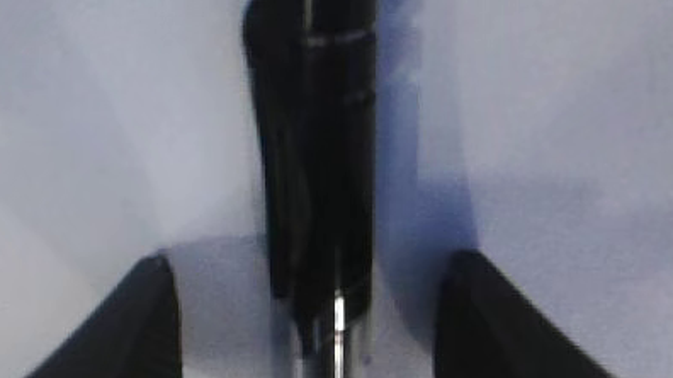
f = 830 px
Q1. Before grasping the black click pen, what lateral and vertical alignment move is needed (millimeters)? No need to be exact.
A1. 2 millimeters right / 14 millimeters up

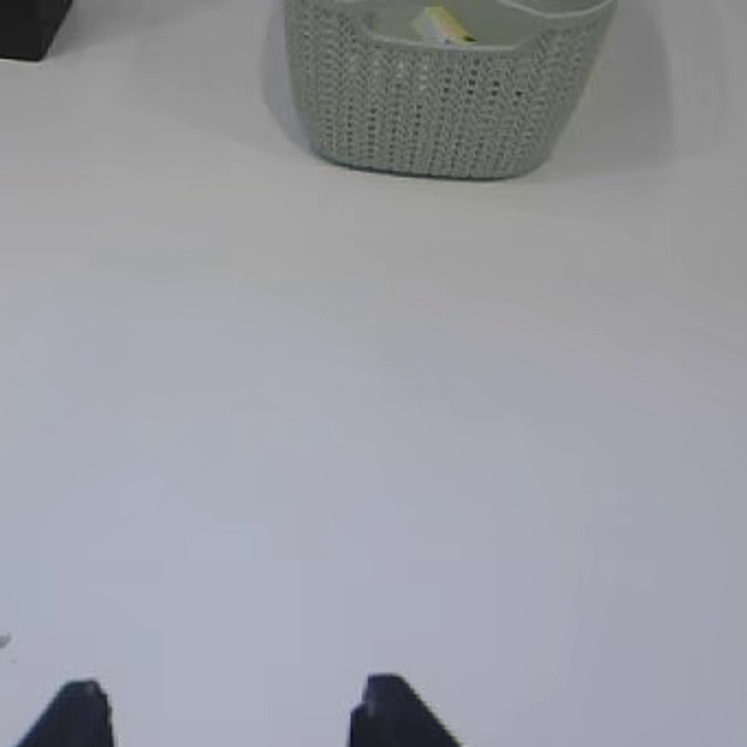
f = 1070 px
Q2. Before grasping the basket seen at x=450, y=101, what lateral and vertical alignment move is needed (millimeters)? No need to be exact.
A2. 109 millimeters right / 29 millimeters up

